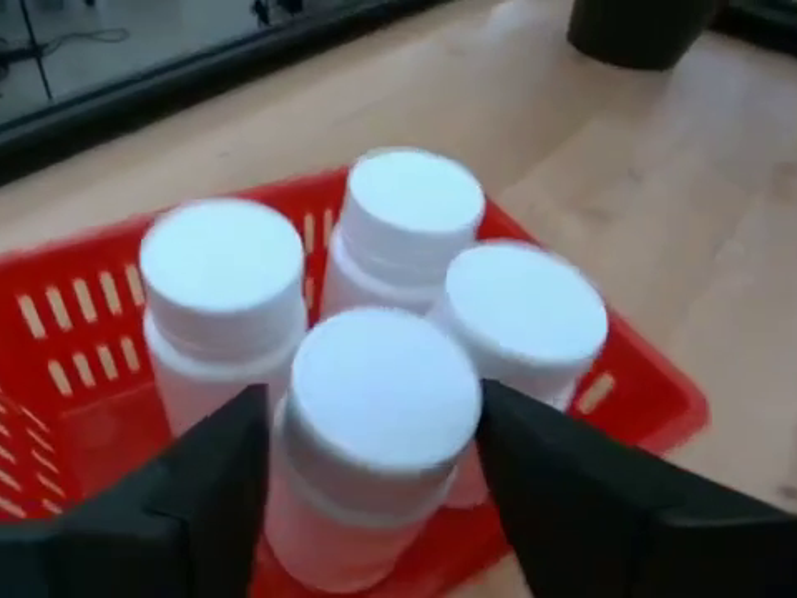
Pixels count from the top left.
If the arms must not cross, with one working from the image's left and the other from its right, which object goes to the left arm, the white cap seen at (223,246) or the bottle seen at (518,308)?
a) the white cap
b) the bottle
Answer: a
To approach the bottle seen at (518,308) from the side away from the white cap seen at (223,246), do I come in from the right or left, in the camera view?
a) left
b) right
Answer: b
